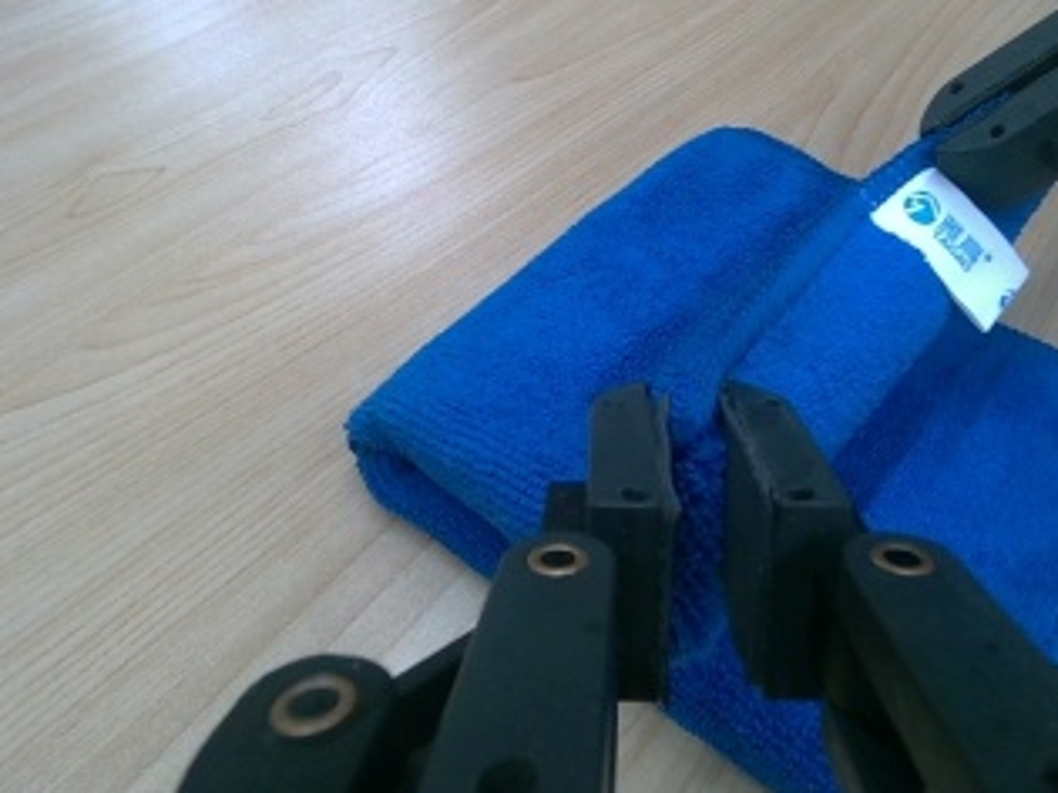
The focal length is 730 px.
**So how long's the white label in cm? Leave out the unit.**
3.3

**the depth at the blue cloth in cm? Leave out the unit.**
19.1

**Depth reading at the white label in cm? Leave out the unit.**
15.4

